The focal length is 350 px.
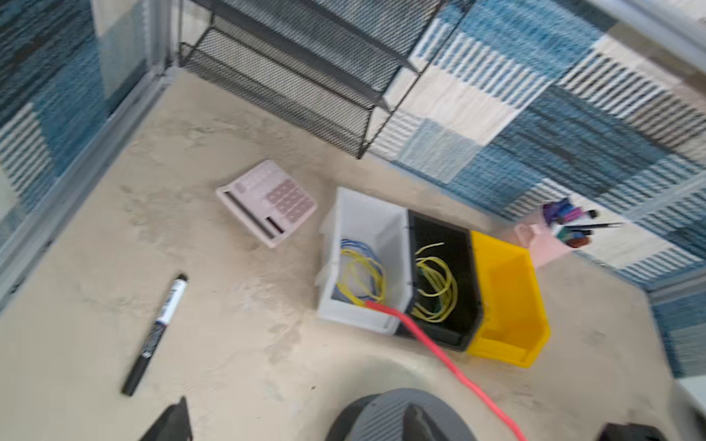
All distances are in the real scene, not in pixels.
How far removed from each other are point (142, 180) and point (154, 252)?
0.12 metres

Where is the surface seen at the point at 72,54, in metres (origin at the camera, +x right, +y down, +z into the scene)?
(-0.373, -0.207, 0.412)

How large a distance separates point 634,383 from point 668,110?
0.46 m

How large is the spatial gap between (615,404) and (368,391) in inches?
19.38

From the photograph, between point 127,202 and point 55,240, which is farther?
point 127,202

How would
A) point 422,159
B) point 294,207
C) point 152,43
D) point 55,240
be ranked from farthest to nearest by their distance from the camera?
point 422,159, point 152,43, point 294,207, point 55,240

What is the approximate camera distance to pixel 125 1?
1.600ft

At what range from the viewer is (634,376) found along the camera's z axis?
2.487ft

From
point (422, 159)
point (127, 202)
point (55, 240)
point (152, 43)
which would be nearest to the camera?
point (55, 240)

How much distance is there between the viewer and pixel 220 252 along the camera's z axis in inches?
19.15

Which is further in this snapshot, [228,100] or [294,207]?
[228,100]

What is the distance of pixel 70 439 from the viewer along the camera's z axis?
1.040ft

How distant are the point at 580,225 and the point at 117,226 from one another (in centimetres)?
76.3

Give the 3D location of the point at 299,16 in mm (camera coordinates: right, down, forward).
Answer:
(-93, -317, 579)

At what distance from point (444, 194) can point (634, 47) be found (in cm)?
34.4

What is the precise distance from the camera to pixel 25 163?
0.39 metres

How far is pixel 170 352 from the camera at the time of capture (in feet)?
1.30

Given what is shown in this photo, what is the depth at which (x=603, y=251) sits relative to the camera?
2.926ft

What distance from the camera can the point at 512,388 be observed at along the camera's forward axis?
0.61 m

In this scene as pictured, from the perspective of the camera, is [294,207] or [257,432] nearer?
[257,432]

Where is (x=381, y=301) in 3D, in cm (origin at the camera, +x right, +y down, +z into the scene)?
(3.9, 11.7, 55.2)

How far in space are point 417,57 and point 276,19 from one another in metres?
0.25

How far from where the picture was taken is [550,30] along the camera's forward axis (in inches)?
22.43
